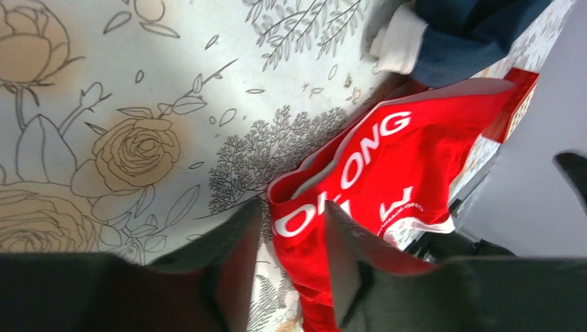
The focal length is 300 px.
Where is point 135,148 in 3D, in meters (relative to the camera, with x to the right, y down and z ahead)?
(-0.051, -0.007, 0.095)

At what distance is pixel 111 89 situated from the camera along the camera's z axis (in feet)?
0.270

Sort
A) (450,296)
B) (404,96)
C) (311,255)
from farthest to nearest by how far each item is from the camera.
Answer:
(404,96) > (311,255) > (450,296)

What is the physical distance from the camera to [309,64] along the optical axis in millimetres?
130

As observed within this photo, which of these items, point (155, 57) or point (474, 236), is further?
point (474, 236)

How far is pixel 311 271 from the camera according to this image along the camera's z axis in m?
0.178

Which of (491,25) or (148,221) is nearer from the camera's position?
(148,221)

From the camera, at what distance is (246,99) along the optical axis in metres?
0.116

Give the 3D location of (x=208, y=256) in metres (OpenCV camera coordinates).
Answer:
(-0.022, 0.023, 0.076)

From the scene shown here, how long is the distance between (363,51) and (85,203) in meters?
0.137

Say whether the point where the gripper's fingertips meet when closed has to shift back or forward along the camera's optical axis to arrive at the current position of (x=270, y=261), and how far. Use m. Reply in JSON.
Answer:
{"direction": "forward", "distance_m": 0.043}

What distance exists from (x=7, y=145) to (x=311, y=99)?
109 millimetres

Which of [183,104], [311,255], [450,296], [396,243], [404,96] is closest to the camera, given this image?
[450,296]

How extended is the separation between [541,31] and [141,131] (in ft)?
1.756

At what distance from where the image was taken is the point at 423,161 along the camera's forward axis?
0.234 metres

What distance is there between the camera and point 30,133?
74 millimetres

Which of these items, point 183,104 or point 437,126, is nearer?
point 183,104

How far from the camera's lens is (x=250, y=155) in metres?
0.133

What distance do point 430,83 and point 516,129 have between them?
0.653m

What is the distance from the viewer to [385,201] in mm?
255

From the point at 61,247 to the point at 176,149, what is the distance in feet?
0.153

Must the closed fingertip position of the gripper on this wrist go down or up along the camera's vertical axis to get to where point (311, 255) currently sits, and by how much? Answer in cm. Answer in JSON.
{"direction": "down", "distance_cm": 3.1}

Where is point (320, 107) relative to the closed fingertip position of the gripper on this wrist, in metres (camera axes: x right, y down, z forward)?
(0.015, -0.050, 0.001)

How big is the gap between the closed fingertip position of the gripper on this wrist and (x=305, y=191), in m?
0.011

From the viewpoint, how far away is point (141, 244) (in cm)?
11.4

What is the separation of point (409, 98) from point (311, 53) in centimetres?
8.3

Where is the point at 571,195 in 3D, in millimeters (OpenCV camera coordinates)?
(598, 57, 637)
